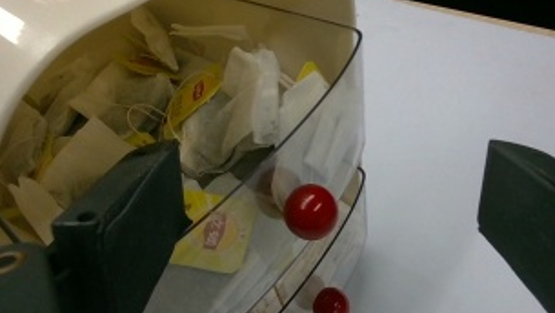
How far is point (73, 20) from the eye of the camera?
2.66 inches

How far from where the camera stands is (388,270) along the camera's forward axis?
0.831 ft

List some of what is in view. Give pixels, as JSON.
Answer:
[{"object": "red knob", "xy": [310, 212]}]

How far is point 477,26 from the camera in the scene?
0.410 meters

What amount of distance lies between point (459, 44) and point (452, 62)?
0.033 m

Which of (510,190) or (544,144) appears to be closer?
(510,190)

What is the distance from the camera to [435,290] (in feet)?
0.783

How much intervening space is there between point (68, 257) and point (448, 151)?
0.965ft

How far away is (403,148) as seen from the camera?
31.7 centimetres

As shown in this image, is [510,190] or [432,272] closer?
[510,190]

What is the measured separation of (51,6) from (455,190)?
273mm

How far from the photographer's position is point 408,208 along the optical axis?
28.0 centimetres

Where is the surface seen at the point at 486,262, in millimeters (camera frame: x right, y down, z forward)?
(131, 67, 244)

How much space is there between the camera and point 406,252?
0.848ft

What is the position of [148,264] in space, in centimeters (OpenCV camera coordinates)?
(-2.5, 2.1, 7.9)

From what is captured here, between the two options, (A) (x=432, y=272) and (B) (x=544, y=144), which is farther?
(B) (x=544, y=144)

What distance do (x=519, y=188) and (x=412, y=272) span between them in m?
0.186

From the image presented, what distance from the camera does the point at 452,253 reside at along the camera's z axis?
0.826 ft
